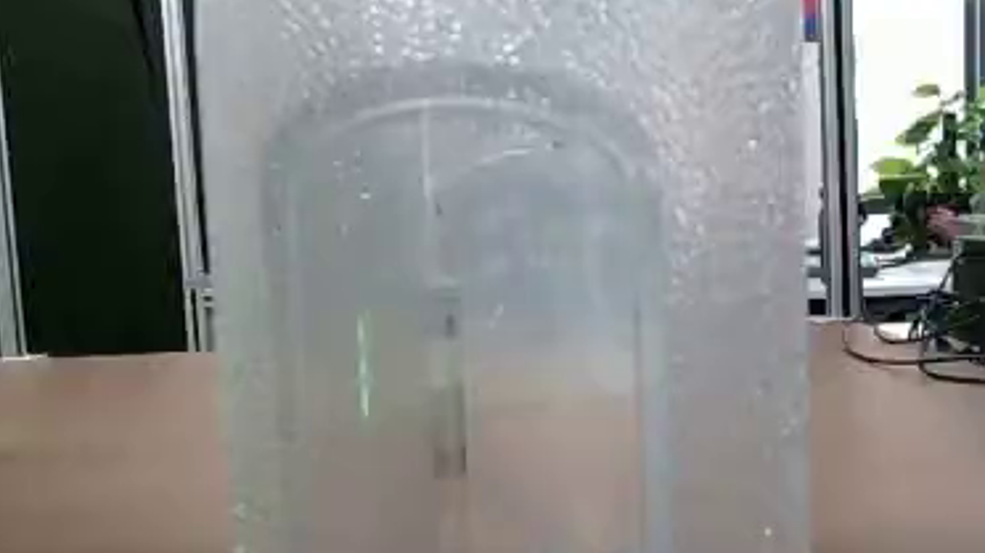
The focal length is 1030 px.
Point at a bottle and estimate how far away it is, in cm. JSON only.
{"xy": [499, 6], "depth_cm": 11.8}
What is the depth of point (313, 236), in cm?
12.2
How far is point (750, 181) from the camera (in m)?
0.130
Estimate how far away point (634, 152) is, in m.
0.122
